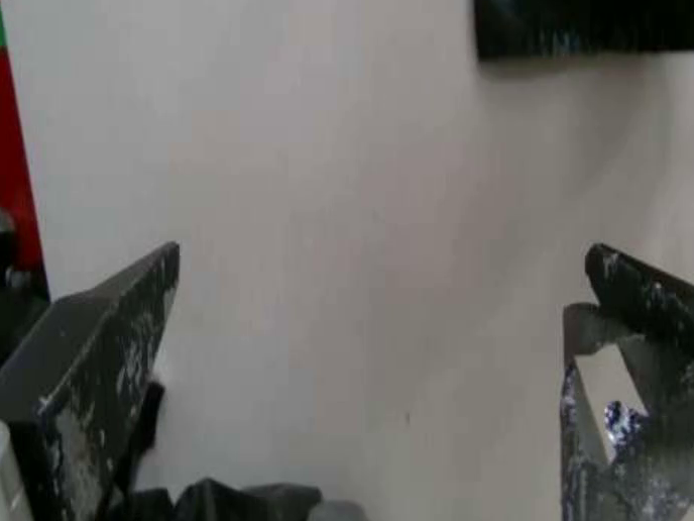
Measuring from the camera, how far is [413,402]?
501 millimetres

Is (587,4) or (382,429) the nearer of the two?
(587,4)

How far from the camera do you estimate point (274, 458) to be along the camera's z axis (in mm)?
530

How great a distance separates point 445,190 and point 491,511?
25.8 cm

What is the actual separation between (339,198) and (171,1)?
203 millimetres

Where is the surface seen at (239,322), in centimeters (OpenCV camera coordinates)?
(-10.7, 4.7, 50.1)

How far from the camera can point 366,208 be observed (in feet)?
1.523

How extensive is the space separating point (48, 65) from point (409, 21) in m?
0.343

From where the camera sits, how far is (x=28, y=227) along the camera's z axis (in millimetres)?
650

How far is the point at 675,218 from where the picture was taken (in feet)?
1.441

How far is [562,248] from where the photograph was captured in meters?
0.454

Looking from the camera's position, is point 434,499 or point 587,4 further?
point 434,499

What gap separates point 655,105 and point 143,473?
22.56 inches

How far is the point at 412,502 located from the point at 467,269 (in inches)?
7.80

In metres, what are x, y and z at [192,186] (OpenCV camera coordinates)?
(-0.148, -0.053, 0.476)

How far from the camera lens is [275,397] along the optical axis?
51.4cm

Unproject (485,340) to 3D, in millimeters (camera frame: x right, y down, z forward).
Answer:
(134, 58, 480)

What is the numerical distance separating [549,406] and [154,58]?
45.2cm

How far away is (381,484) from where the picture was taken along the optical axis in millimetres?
525

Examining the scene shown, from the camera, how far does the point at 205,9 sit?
1.453 ft
